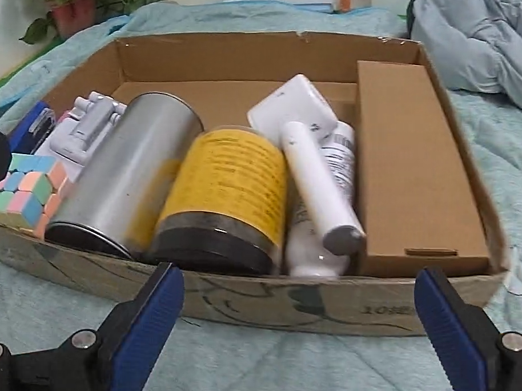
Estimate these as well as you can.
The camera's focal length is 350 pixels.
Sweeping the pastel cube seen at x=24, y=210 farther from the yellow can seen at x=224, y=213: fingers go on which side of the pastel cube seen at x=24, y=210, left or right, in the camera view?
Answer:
right
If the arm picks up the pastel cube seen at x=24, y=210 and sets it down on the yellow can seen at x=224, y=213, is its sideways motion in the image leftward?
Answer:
no
